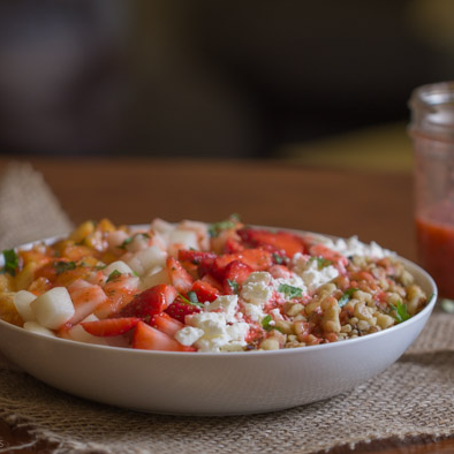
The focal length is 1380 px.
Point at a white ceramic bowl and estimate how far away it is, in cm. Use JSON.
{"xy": [201, 370], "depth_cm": 59.0}
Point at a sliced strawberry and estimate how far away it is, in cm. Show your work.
Location: (273, 240)
Edges: (237, 232), (304, 247)
Span in pixels = sqrt((304 - 237)**2 + (247 - 232)**2) = 69 px
Real span ~ 3.5 cm
Distance = focal length * real span / span in pixels = 1380 * 3.5 / 69 = 70.0 cm
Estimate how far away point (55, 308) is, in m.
0.616
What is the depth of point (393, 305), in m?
0.659
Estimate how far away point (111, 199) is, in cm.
102.1
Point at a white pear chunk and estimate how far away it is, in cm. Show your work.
Location: (53, 308)
Edges: (37, 320), (69, 295)
Span in pixels = sqrt((69 - 37)**2 + (320 - 295)**2) = 41 px
Real span ~ 1.8 cm
Distance = focal length * real span / span in pixels = 1380 * 1.8 / 41 = 60.6 cm
